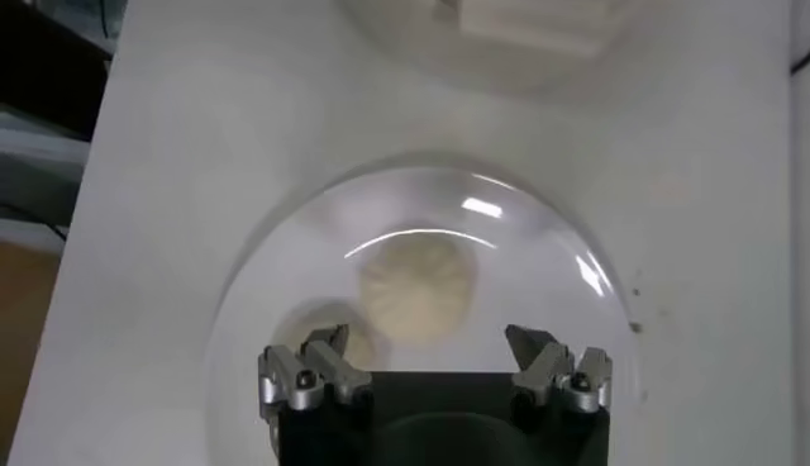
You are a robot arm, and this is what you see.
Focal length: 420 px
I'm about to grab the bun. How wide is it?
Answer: ~3.3 inches.
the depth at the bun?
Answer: ~12.1 inches.
